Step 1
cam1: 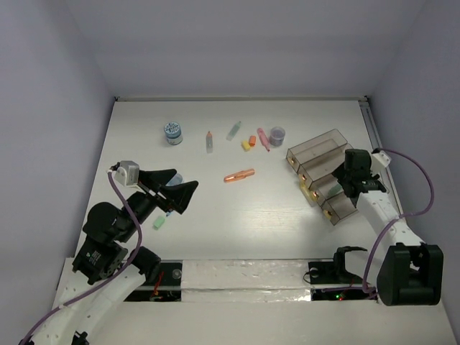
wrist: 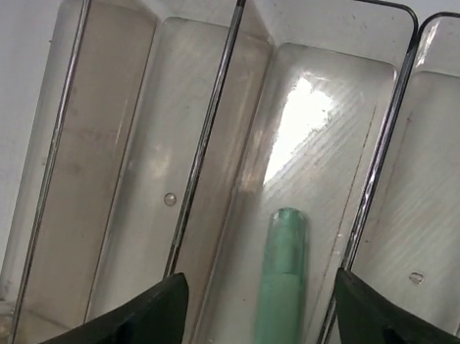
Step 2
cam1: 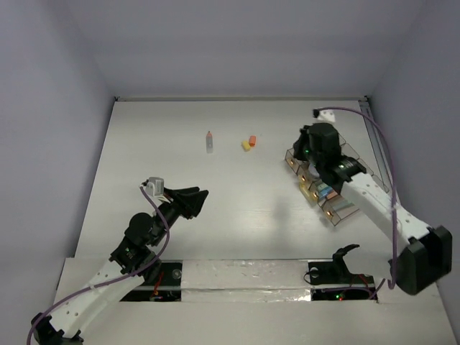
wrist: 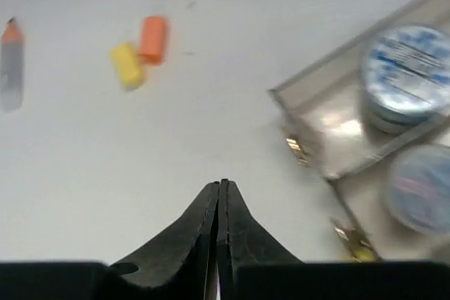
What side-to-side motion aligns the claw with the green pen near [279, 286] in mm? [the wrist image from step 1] right: 9 millimeters
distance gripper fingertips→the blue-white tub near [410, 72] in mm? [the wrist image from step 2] roughly 172 millimeters
